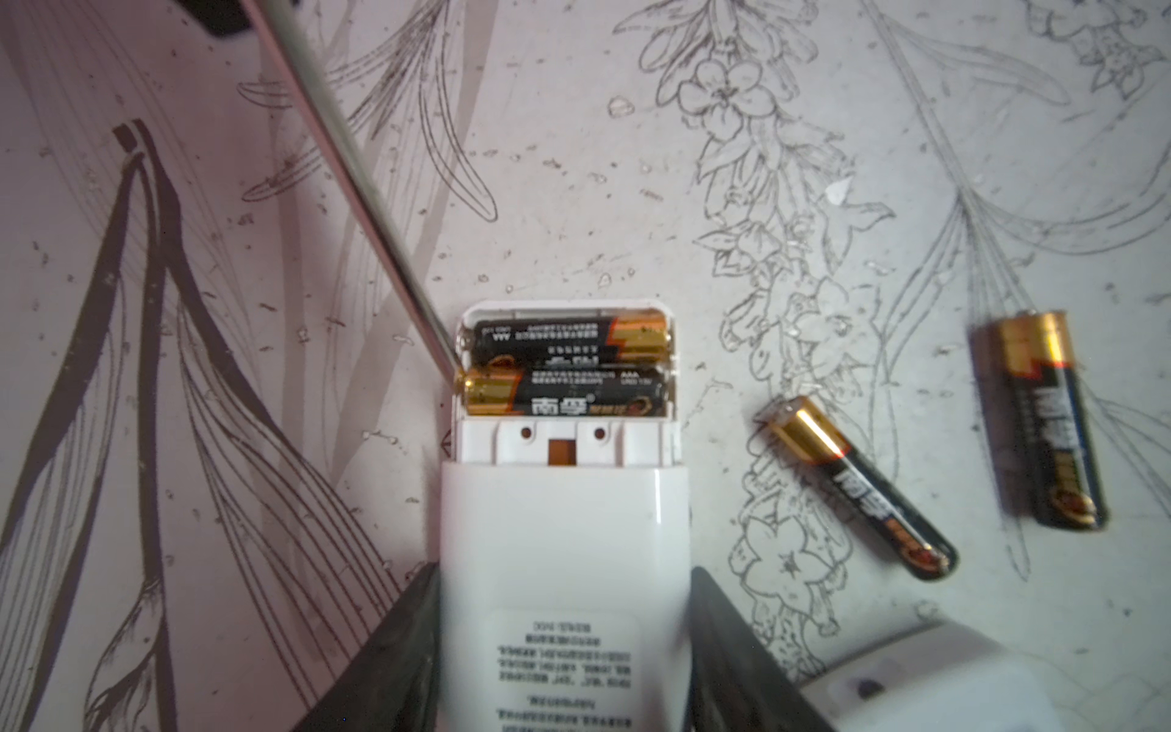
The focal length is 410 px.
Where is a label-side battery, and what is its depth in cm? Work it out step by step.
Position in the image: (502, 392)
Edges: (464, 391), (667, 391)
Apparent size = 667 - 464 = 203 px
True size: about 4.5 cm
Depth = focal length * true size / apparent size = 410 * 4.5 / 203 = 9.1 cm
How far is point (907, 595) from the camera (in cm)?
9.3
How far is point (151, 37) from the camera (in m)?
0.122
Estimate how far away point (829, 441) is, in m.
0.089
